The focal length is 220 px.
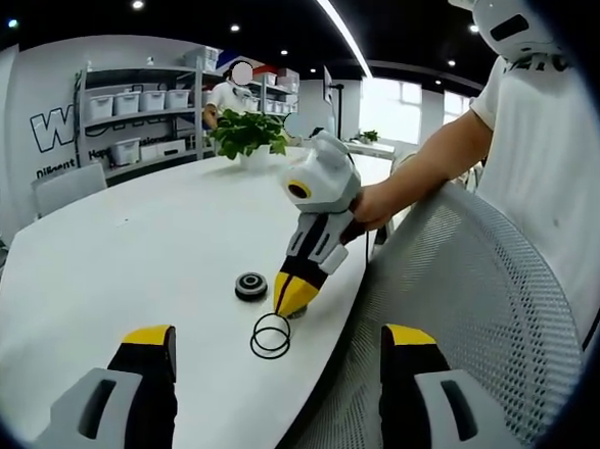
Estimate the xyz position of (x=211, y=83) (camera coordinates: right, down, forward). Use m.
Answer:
(-1.301, -2.158, 2.565)

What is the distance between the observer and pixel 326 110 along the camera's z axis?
16.568 feet

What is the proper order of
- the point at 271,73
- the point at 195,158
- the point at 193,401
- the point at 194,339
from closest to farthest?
the point at 193,401, the point at 194,339, the point at 195,158, the point at 271,73

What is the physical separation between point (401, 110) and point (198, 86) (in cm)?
462.9

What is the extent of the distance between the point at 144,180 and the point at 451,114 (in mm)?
6082

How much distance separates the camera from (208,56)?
6.656ft

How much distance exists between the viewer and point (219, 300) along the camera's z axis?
265mm

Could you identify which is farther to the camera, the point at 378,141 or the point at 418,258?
the point at 378,141

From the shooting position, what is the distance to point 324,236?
0.232m

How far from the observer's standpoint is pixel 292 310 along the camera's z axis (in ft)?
0.713

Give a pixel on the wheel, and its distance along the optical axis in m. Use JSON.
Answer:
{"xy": [252, 284], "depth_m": 0.273}

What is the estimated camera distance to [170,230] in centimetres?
43.3

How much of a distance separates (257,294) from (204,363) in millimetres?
114

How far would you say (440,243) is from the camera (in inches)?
8.68

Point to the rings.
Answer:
[270,335]

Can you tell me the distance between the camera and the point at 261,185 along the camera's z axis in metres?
0.762

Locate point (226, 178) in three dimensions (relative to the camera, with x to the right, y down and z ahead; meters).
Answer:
(-0.307, -0.197, 0.860)

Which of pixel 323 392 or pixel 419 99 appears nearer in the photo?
pixel 323 392

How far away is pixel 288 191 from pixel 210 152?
9.212ft
